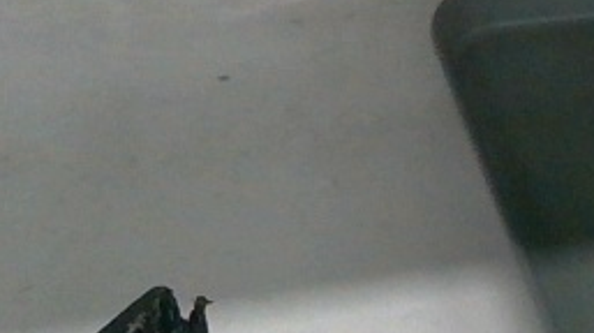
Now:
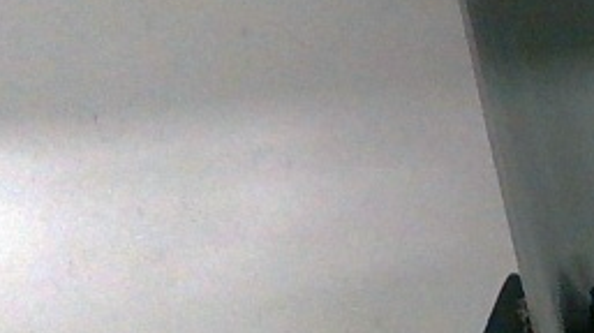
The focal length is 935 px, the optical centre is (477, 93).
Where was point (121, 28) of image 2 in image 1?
[283, 225]
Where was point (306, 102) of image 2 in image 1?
[444, 271]
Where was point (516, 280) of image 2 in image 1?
on the gripper
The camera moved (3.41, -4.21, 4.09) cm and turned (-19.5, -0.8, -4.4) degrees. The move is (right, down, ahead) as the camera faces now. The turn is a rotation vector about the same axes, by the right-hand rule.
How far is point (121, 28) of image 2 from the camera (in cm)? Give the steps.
Same point in image 1: (283, 225)
Lens distortion: small
With the camera's turn undone = (283, 225) rotated by (19.5, 0.8, 4.4) degrees = (297, -111)
Parallax in x = 297 - 121 = 176 px
Pixels from centre = 297 - 477 = -180 px
Depth = (focal length * move right - pixels from centre * move ahead) / parallax = (935 * 3.41 - (-180) * 4.09) / 176 = (3188.35 - (-736.2)) / 176 = 3924.55 / 176 = 22.3 cm
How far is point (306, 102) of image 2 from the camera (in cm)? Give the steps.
Same point in image 1: (444, 271)
Lens distortion: small
With the camera's turn undone = (444, 271) rotated by (19.5, 0.8, 4.4) degrees = (456, -53)
Parallax in y = -53 - 102 = -155 px
Pixels from centre = -53 - 93 = -146 px
Depth = (focal length * move down - pixels from centre * move ahead) / parallax = (935 * (-4.21) - (-146) * 4.09) / (-155) = (-3936.35 - (-597.14)) / (-155) = -3339.21 / (-155) = 21.5 cm
